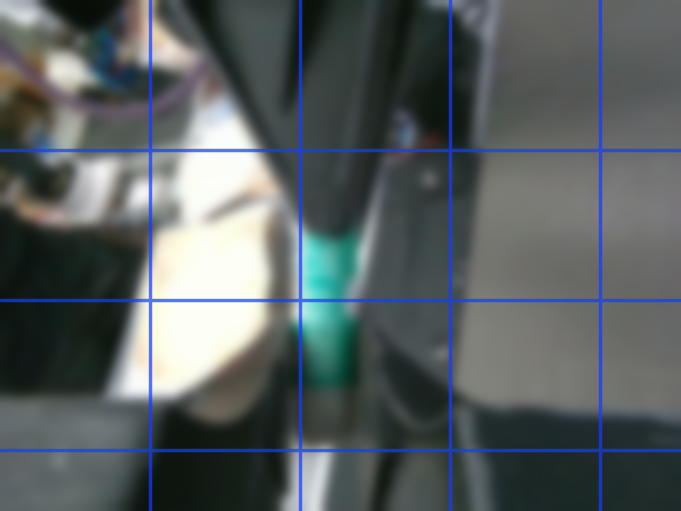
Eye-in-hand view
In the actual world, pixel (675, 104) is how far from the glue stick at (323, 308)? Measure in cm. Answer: 40.5
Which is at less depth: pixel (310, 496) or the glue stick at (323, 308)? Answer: pixel (310, 496)
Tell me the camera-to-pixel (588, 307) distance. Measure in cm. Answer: 35.5
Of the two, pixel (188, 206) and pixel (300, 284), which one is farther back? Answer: pixel (188, 206)
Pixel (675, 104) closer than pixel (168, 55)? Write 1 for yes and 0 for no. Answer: 1
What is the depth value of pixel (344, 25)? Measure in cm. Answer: 11.2
